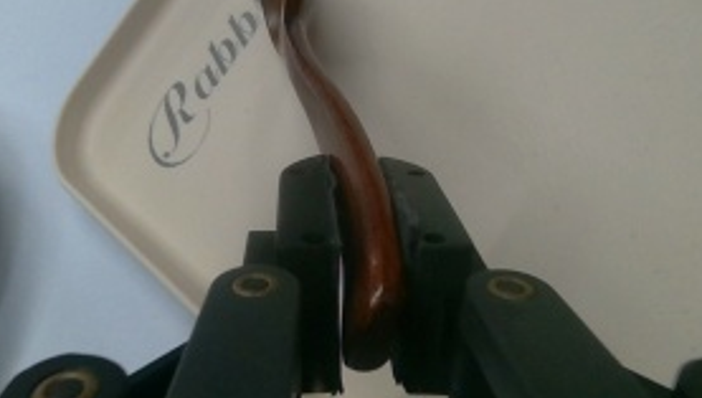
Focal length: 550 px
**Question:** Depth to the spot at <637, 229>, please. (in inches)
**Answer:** Approx. 5.6 in.

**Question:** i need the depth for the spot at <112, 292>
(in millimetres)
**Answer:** Approx. 198 mm.

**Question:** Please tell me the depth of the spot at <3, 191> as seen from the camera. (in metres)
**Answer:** Approx. 0.241 m.

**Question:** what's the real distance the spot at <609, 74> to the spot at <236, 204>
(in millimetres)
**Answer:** Approx. 120 mm.

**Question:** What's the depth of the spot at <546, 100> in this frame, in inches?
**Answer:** Approx. 6.3 in.

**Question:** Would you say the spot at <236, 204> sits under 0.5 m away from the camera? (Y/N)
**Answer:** Y.

